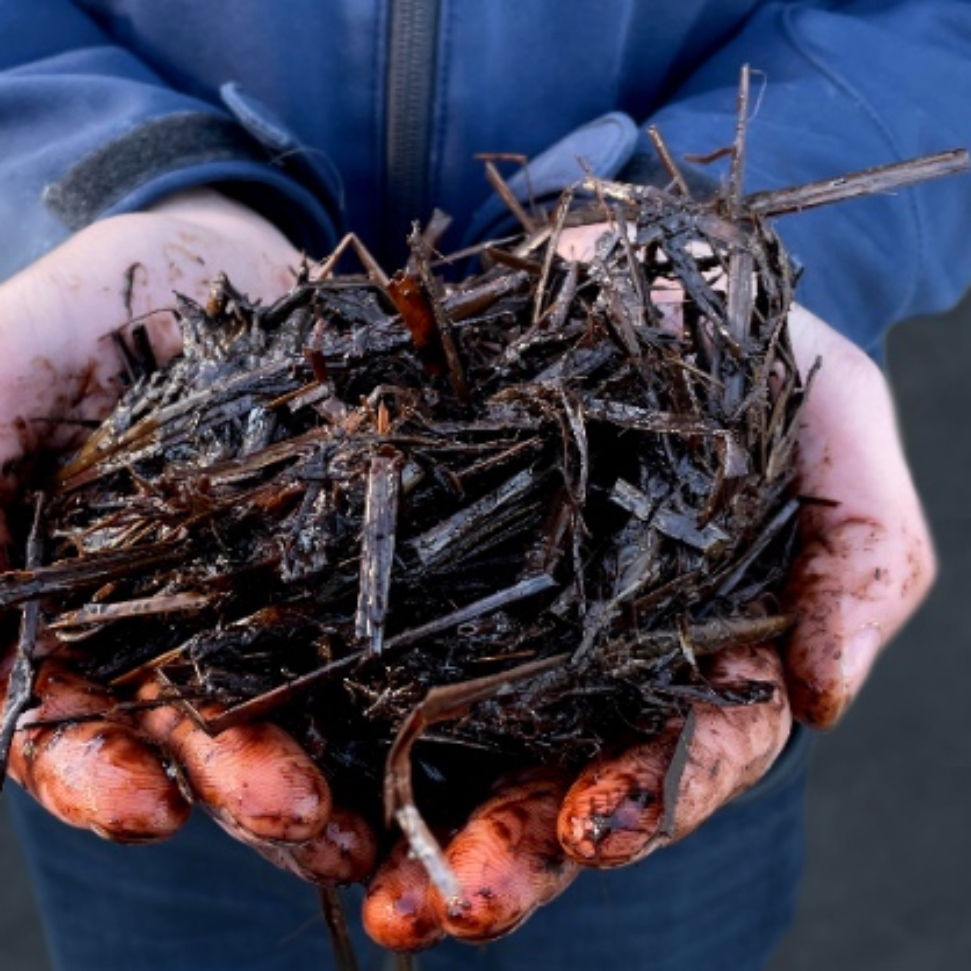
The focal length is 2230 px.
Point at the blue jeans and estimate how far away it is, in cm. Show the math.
Pixel: (284, 918)
Endpoints: (40, 911), (793, 890)
Size in pixels = √((793 - 40)² + (911 - 890)²) = 753 px
True size ≈ 32.0 cm
Distance = focal length × true size / size in pixels = 2230 × 32.0 / 753 = 94.8 cm
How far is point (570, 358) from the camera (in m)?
0.75
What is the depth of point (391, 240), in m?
0.97
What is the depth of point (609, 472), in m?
0.75
